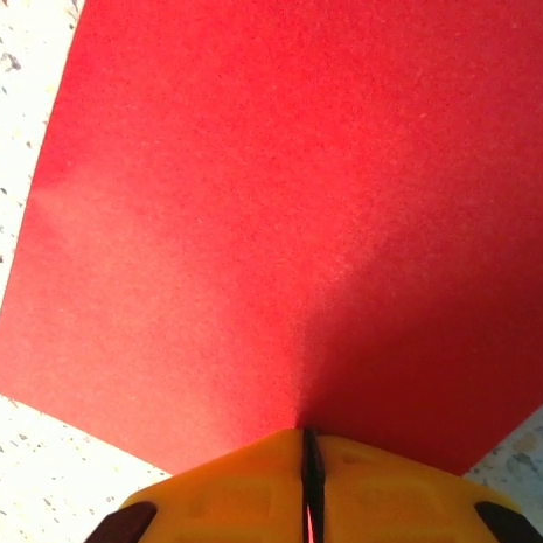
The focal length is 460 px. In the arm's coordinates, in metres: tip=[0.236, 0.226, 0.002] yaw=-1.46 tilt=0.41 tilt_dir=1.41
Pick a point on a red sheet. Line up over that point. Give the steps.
Red sheet: pixel (367, 221)
Spot straight below the gripper: (314, 454)
Error right in the image ≈ 0.010 m
Error up in the image ≈ 0.049 m
Image right, in the arm's axes = (cos(yaw), sin(yaw)) = (cos(-1.46), sin(-1.46)) = (0.111, -0.994)
Image up, in the arm's axes = (-sin(yaw), cos(yaw)) = (0.994, 0.111)
Move = error right · image right + error up · image up = 0.010 · (0.111, -0.994) + 0.049 · (0.994, 0.111) = (0.050, -0.005) m
Goal = tip + move = (0.236, 0.226) + (0.050, -0.005) = (0.286, 0.221) m
Length of the move = √(0.050² + (-0.005)²) = 0.050 m
Lined up to begin with (within 0.02 m)? 0.050 ≥ 0.02, so no
